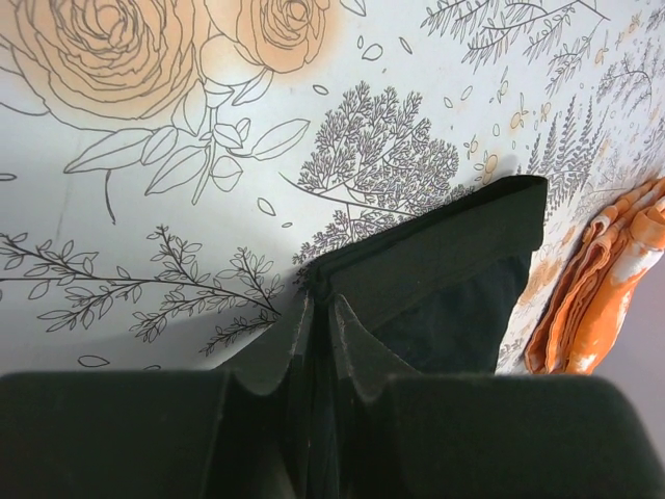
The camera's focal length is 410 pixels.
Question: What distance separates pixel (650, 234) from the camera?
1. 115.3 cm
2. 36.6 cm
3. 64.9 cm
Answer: 2

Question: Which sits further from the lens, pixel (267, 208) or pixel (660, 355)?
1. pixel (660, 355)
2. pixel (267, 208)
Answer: 1

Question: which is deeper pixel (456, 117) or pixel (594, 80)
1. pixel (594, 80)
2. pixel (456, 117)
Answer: 1

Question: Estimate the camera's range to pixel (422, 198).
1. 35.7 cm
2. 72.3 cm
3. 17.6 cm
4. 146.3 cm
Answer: 3

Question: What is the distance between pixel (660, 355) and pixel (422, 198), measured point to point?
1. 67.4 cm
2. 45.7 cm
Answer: 1

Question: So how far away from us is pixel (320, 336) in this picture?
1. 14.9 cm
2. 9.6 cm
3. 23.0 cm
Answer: 1

